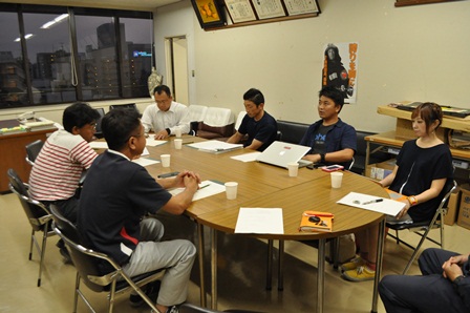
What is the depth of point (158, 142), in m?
3.502
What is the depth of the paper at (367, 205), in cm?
184.3
